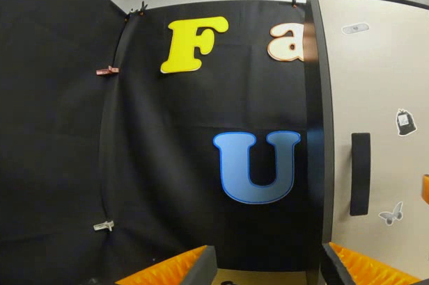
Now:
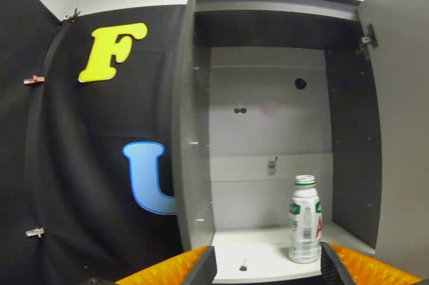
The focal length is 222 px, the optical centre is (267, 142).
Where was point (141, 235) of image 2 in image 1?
[226, 226]
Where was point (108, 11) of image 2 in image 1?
[179, 4]
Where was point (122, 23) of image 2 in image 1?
[200, 16]
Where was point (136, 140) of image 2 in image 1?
[227, 130]
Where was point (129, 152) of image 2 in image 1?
[219, 142]
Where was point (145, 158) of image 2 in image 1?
[236, 148]
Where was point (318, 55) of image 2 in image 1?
hidden
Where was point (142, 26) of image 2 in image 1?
[222, 19]
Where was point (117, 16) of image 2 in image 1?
[191, 9]
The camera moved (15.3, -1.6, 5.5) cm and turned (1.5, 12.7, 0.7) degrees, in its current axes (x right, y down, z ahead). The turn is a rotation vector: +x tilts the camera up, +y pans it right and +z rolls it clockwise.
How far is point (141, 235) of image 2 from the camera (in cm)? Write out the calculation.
Match in image 1: (226, 226)
Lens distortion: too large to triangulate
Depth ≈ 66.5 cm
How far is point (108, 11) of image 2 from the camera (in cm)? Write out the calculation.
Match in image 1: (179, 4)
Lens distortion: too large to triangulate
Depth ≈ 68.1 cm
